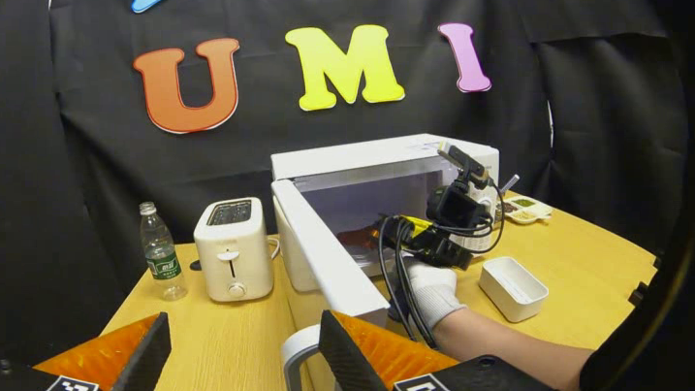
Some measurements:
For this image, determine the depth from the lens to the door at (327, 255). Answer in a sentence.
Relative to the camera, the door at (327, 255) sits at a depth of 21.2 cm.
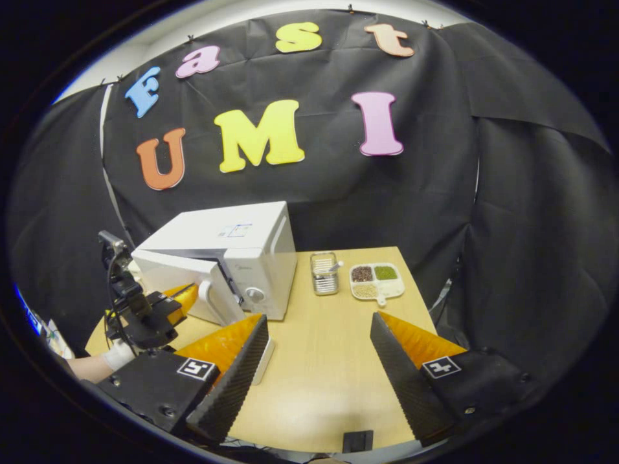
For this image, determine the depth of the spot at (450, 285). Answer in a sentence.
Relative to the camera, the spot at (450, 285) sits at a depth of 99.0 cm.
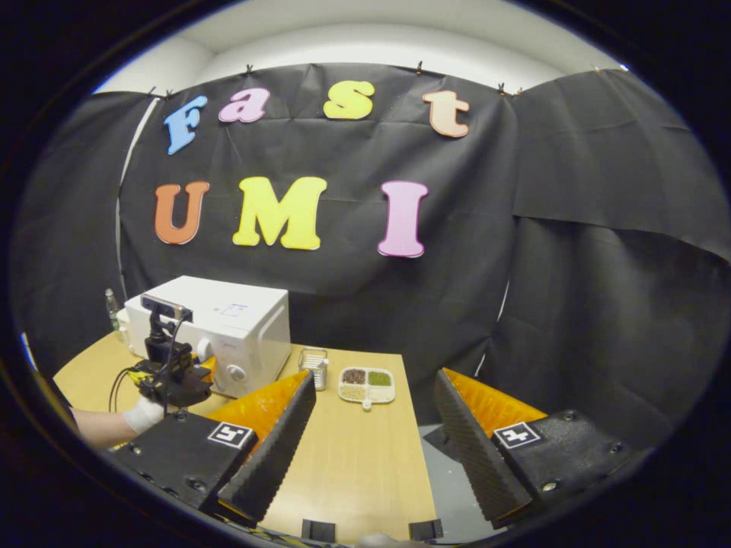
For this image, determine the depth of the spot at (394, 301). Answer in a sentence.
Relative to the camera, the spot at (394, 301) sits at a depth of 92.1 cm.
